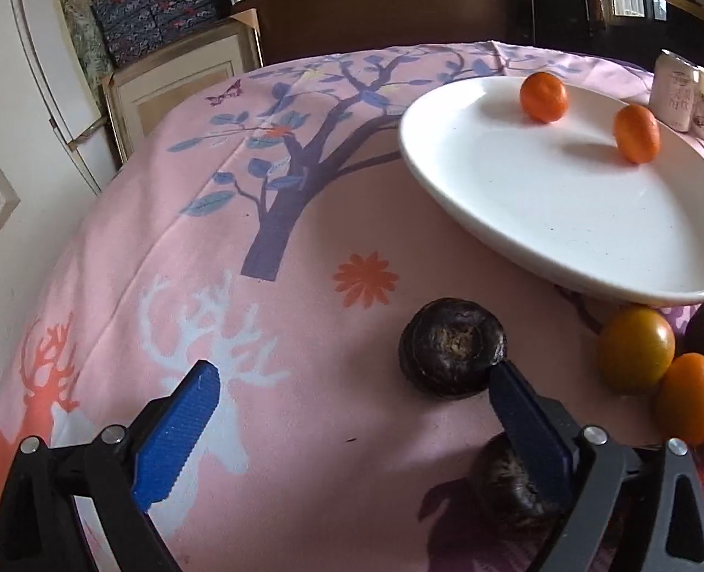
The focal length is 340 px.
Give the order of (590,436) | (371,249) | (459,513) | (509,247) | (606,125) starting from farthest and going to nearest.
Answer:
(606,125) > (371,249) > (509,247) > (459,513) > (590,436)

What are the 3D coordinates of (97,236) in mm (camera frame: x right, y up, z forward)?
(-216, 39, 225)

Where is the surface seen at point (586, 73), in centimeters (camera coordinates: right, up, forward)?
(33.0, 29.4, 31.8)

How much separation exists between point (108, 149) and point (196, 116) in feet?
3.429

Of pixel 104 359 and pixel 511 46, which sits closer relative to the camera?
pixel 104 359

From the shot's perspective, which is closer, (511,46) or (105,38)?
(511,46)

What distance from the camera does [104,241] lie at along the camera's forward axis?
219 millimetres

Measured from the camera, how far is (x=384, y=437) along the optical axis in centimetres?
12.2

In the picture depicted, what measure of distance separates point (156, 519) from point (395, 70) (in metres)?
0.462

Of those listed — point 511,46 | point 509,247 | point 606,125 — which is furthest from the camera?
point 511,46

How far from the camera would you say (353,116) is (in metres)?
0.281

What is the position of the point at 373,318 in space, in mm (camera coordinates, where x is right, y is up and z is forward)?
(10, -15, 155)

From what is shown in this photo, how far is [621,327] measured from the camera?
9.9 centimetres

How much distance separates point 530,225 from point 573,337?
67mm

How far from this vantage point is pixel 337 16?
0.790 m

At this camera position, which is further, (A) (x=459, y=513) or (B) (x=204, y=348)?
(B) (x=204, y=348)

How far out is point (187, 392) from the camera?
0.303ft

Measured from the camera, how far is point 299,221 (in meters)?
0.206

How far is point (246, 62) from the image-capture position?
84.8 centimetres

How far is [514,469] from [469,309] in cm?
6.2

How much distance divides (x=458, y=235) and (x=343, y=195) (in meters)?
0.079

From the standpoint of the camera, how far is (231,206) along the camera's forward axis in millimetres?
226

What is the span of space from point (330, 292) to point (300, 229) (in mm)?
53
